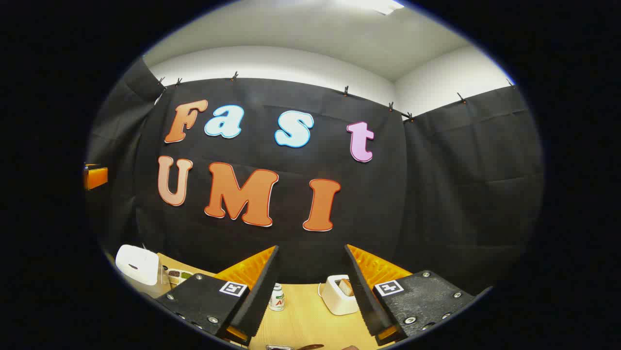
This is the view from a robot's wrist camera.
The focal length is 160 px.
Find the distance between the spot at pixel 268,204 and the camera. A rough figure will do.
About 71 cm
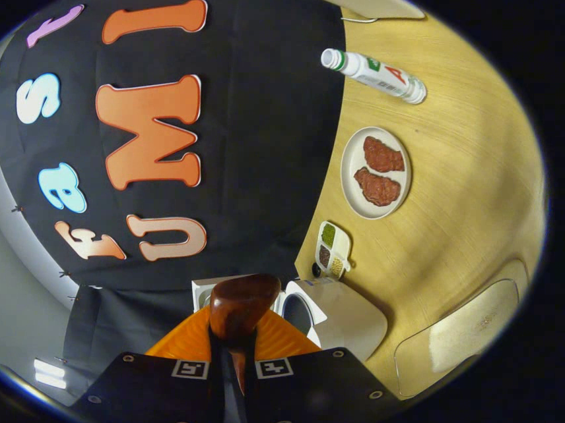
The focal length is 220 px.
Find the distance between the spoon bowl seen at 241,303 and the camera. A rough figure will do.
About 8 cm
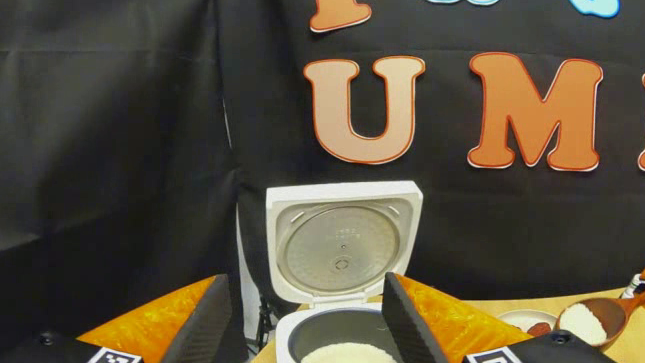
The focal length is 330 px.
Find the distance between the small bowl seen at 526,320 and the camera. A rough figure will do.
About 56 cm
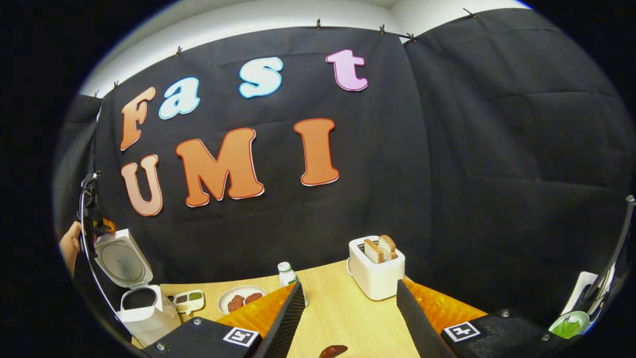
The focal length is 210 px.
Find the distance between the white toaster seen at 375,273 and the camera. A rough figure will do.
About 45 cm
